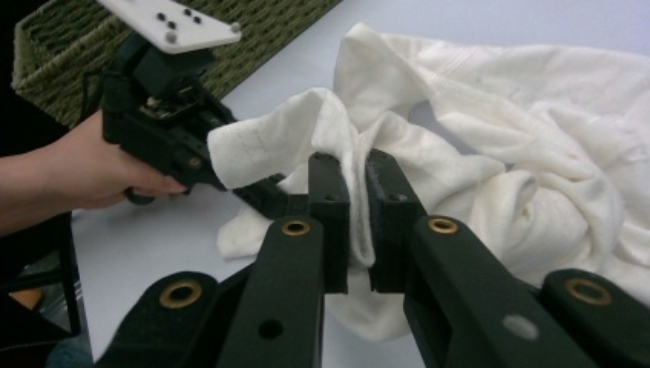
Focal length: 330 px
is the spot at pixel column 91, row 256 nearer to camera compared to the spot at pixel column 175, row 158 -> no
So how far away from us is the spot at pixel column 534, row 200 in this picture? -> about 0.155 m
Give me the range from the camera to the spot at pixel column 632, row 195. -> about 0.166 m
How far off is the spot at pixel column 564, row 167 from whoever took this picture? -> about 0.176 m
